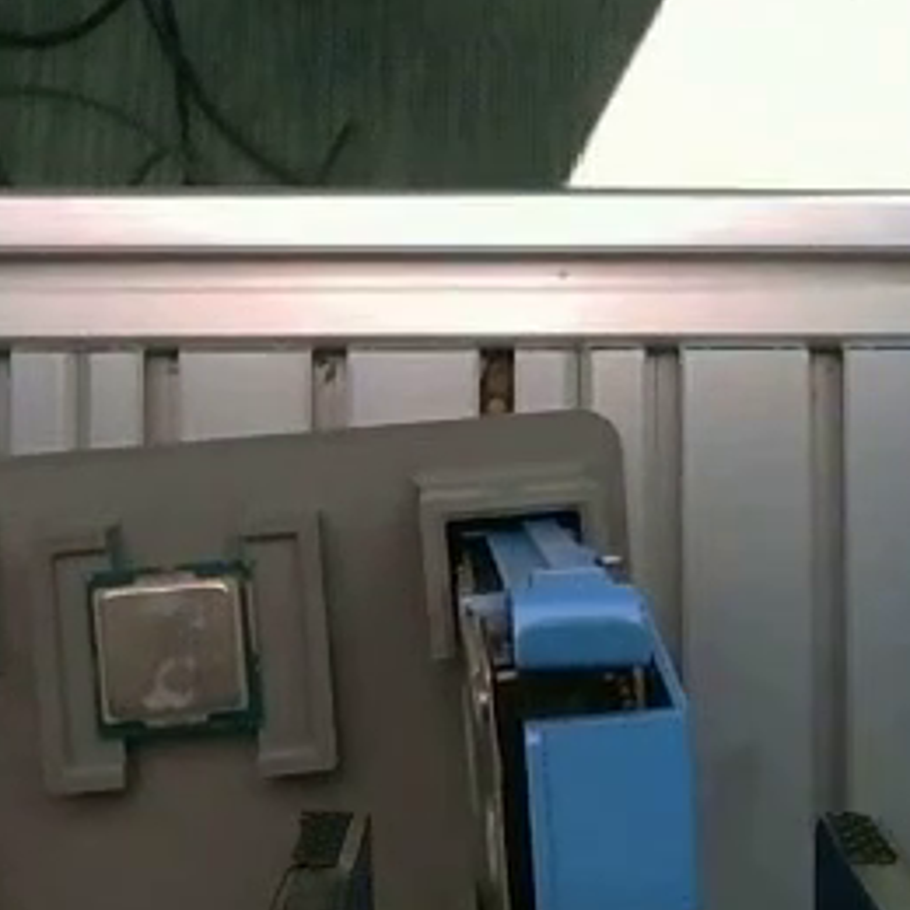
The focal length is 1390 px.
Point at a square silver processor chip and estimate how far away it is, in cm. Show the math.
Position in the image: (169, 624)
Edges: (164, 572), (178, 725)
Size in the image = sqrt((178 - 164)**2 + (725 - 572)**2) = 154 px
Physical size ~ 3.5 cm
Depth = focal length * physical size / size in the image = 1390 * 3.5 / 154 = 31.6 cm
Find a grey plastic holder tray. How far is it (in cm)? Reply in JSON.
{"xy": [120, 852], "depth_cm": 31.6}
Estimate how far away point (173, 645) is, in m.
0.307
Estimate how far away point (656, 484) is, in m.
0.333
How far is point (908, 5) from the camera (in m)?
1.206
